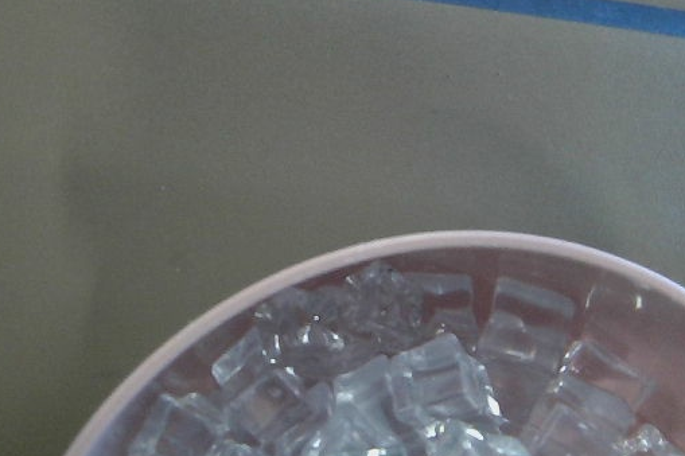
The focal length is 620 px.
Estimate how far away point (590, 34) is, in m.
0.238
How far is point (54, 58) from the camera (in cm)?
22.4
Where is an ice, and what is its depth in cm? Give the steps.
Position in the image: (181, 428)
Edges: (148, 416), (201, 454)
Apparent span = √((201 − 148)² + (454 − 416)²) = 65 px
True span ≈ 1.9 cm
Depth = focal length × true span ÷ apparent span = 620 × 1.9 ÷ 65 = 18.1 cm
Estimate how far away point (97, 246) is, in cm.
22.7
